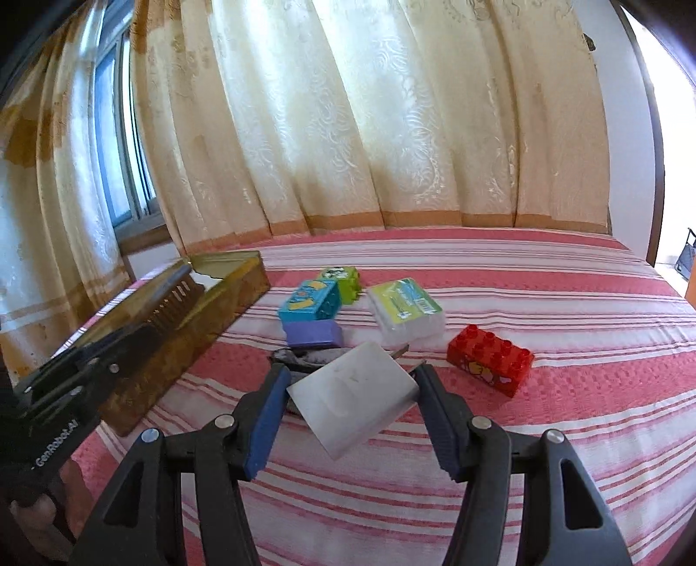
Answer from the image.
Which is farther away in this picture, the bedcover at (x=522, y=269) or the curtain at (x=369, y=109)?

curtain

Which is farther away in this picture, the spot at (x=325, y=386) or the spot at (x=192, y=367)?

spot at (x=192, y=367)

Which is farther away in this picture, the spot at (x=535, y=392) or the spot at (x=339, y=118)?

spot at (x=339, y=118)

